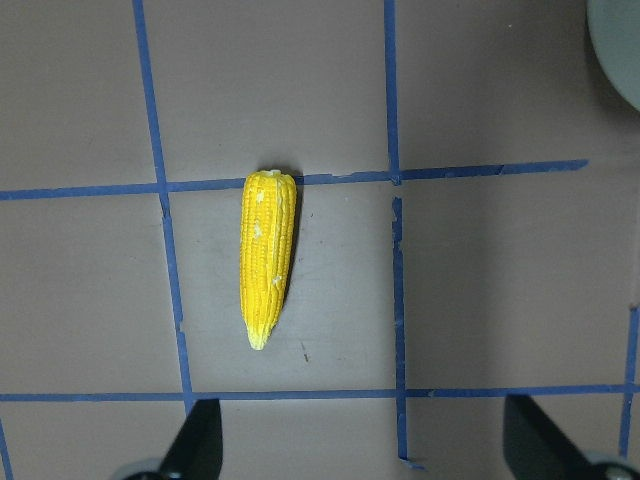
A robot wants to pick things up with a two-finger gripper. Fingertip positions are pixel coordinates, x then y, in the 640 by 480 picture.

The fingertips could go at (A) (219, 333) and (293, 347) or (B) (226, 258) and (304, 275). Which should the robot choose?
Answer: B

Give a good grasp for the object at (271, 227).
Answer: [[233, 257], [300, 264]]

